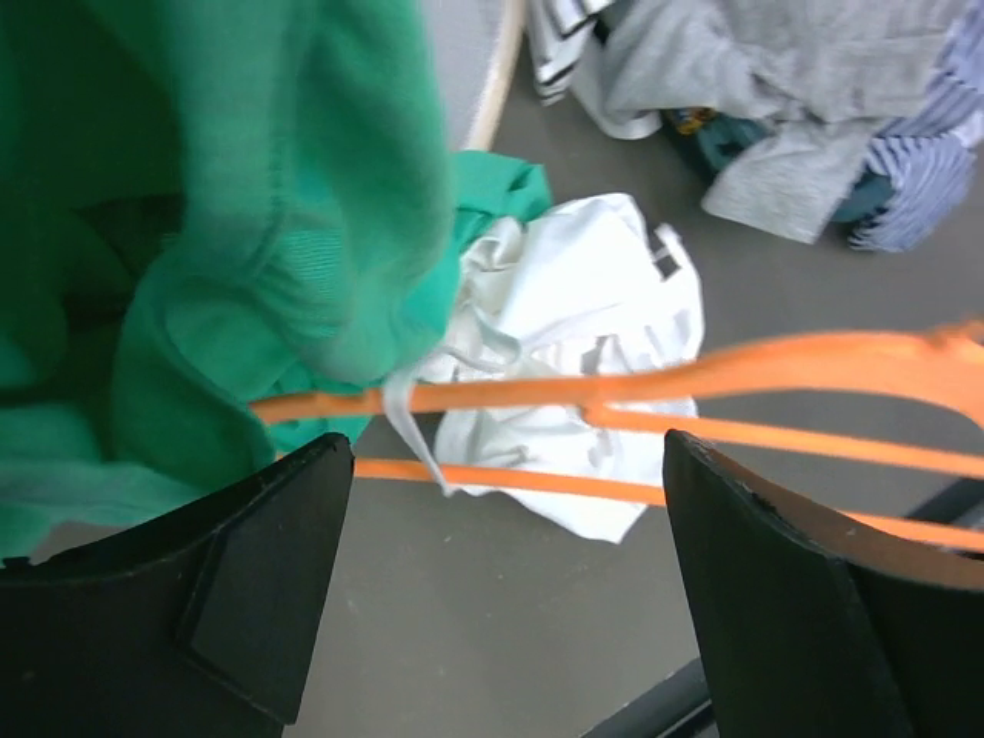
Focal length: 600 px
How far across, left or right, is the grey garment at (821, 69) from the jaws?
193mm right
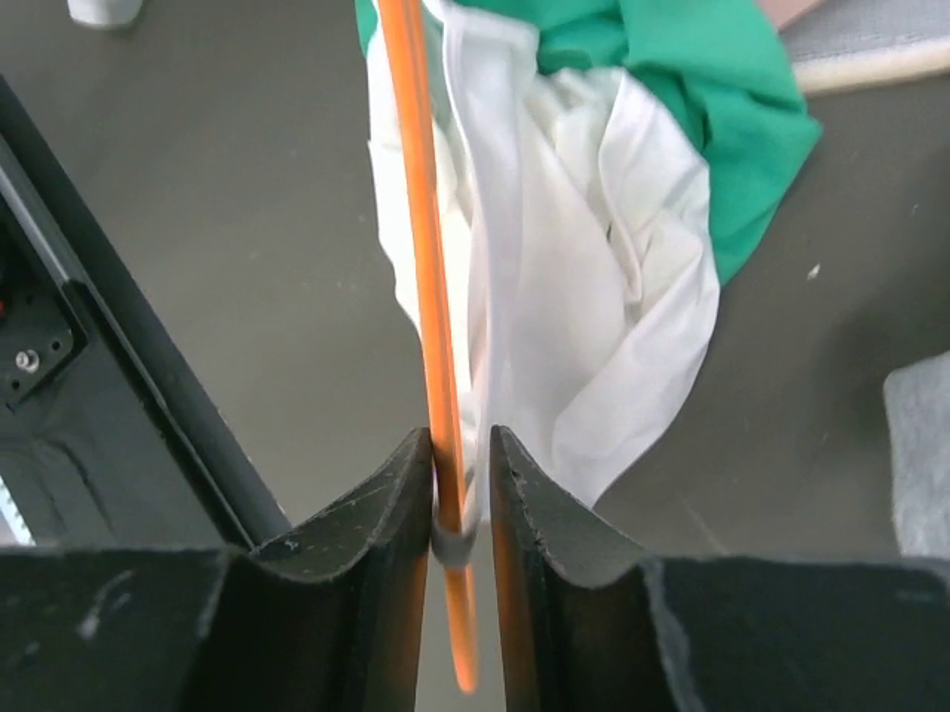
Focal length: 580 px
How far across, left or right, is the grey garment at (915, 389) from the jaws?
160mm right
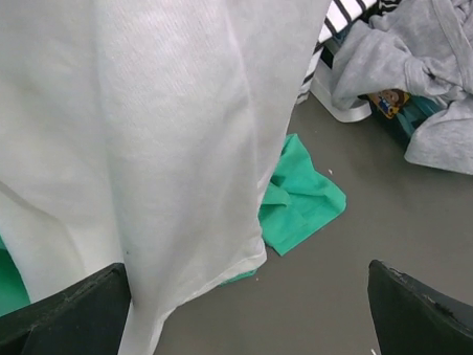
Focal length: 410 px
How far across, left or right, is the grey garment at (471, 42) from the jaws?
208mm right
